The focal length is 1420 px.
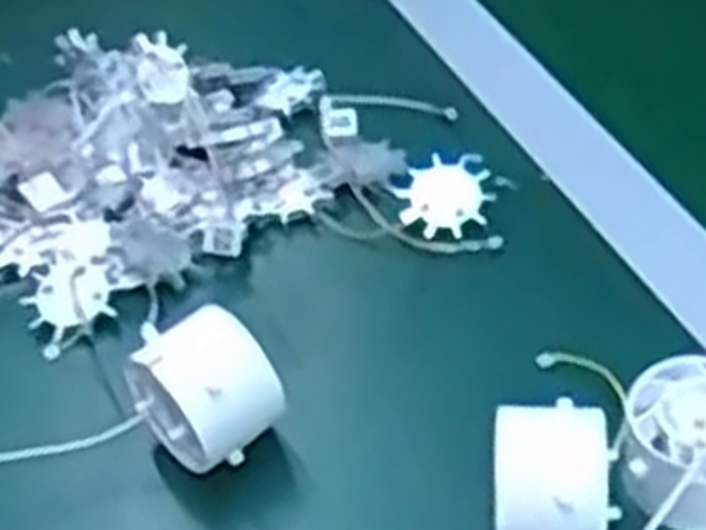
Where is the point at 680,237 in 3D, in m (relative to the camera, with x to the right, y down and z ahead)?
(0.151, -0.012, 0.644)

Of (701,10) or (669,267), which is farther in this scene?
(701,10)

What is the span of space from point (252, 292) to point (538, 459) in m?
0.168

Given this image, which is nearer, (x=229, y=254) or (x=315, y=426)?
(x=315, y=426)

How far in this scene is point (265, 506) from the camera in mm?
531

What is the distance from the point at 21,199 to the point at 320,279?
0.447 feet

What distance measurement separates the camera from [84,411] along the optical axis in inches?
21.10

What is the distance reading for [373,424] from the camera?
0.541 metres

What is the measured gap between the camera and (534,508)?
0.454m

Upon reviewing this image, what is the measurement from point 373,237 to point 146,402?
0.132 metres

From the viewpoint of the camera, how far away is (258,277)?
59.3 cm

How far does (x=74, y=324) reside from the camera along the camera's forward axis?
58.3 centimetres

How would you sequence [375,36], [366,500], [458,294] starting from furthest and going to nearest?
[375,36]
[458,294]
[366,500]

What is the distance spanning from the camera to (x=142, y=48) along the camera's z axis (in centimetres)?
65.1

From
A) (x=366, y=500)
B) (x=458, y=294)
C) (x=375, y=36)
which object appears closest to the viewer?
(x=366, y=500)

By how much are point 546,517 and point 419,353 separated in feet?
0.387

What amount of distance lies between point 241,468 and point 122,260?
113 millimetres

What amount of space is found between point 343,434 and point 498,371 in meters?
0.065

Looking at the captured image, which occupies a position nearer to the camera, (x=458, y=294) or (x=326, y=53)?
(x=458, y=294)

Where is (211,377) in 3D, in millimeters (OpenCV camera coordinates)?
(-49, 39, 498)

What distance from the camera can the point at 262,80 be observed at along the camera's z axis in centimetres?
67.5

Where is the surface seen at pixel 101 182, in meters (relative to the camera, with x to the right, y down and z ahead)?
(-0.109, -0.036, 0.620)

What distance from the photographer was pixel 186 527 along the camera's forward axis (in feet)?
1.736
